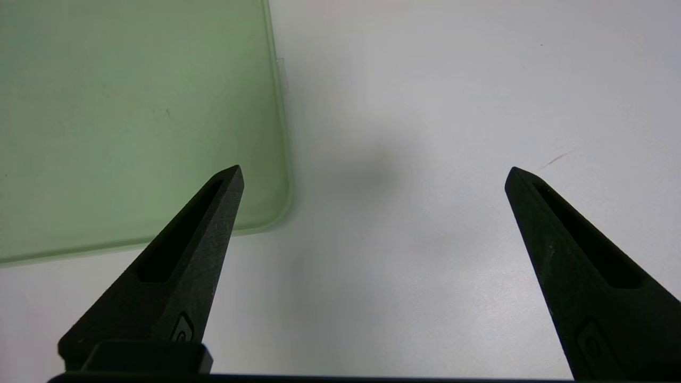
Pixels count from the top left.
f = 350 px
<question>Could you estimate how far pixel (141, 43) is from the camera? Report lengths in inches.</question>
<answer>12.2 inches</answer>
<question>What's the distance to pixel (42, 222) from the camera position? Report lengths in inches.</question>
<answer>12.9 inches</answer>
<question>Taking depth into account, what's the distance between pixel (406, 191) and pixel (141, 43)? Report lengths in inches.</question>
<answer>10.7 inches</answer>
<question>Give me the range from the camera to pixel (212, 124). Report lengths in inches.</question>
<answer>11.8 inches</answer>
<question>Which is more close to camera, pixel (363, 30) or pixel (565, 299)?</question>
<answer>Pixel (565, 299)</answer>
